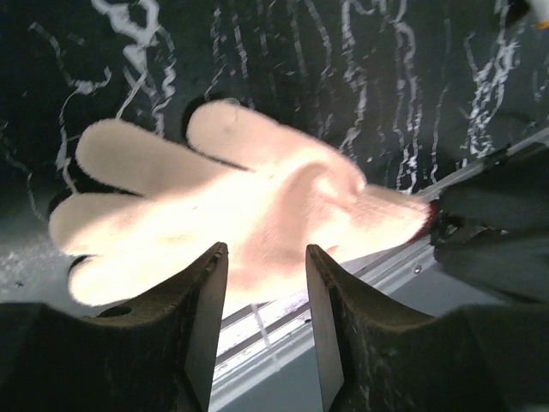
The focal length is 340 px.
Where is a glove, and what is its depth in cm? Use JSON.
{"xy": [288, 193], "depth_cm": 20.5}
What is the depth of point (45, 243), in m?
0.162
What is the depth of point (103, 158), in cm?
16.1
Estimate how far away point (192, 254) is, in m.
0.199
